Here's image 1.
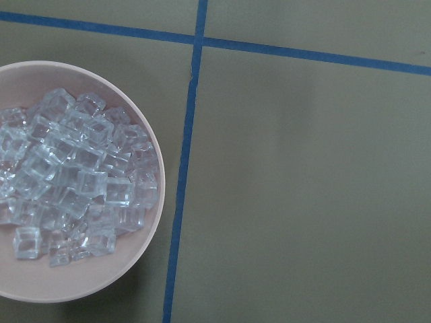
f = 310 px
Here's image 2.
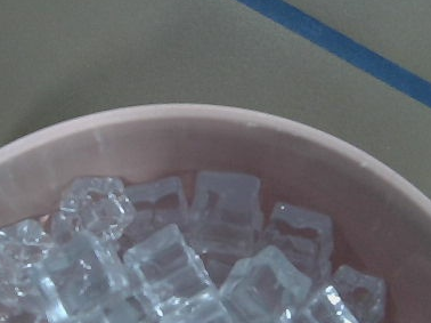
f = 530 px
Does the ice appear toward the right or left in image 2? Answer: right
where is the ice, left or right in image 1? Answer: left
